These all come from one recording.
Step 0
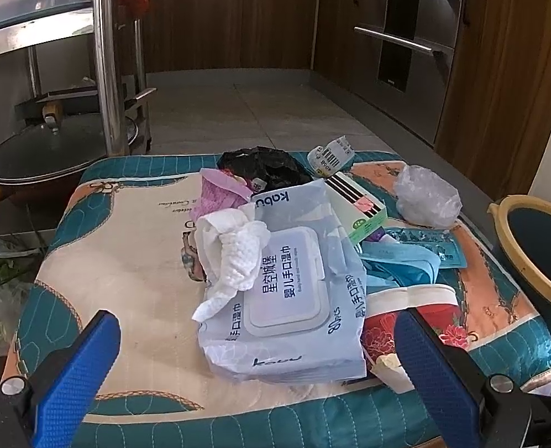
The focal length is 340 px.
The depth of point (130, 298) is 271mm.
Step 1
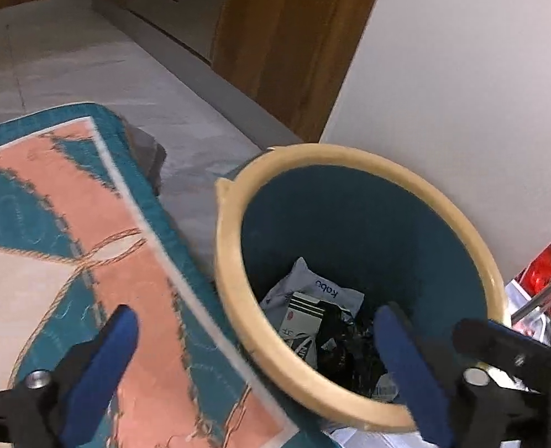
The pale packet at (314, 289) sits 408mm from the camera.
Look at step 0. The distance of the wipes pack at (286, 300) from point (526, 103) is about 741mm.
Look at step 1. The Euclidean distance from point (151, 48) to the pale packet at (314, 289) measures 934mm.
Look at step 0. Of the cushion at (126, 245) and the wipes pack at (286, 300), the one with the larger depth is the cushion.
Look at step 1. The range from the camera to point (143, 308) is 194mm.
